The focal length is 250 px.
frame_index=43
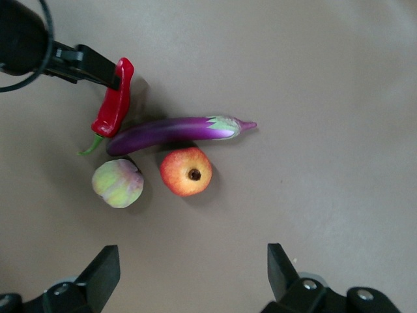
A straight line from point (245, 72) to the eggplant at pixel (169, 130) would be 158 mm long.
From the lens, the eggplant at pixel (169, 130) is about 393 mm away.
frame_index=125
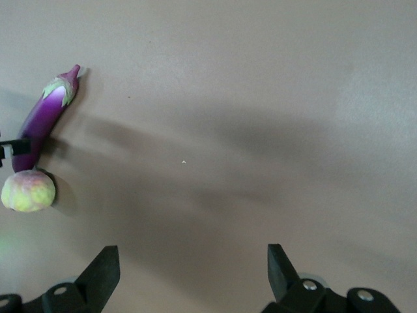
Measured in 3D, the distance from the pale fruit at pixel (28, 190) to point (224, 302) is 357 mm.
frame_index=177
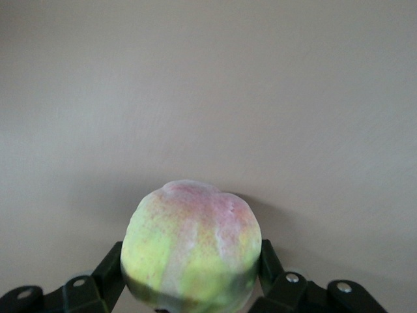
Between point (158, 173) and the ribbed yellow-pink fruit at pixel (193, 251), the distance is 104 mm.
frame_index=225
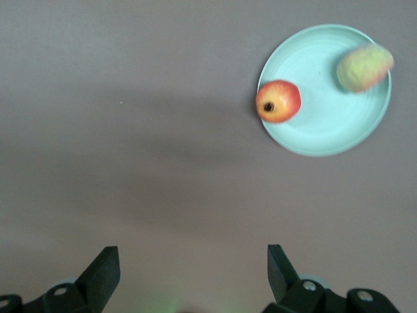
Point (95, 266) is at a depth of 124 mm.
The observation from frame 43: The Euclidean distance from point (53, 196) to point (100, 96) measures 204 mm.
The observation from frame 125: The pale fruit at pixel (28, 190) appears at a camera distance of 412 mm.
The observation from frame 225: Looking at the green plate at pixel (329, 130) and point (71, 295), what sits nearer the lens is point (71, 295).
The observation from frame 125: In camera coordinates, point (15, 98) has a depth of 484 mm.
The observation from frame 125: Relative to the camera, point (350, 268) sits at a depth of 261 mm.
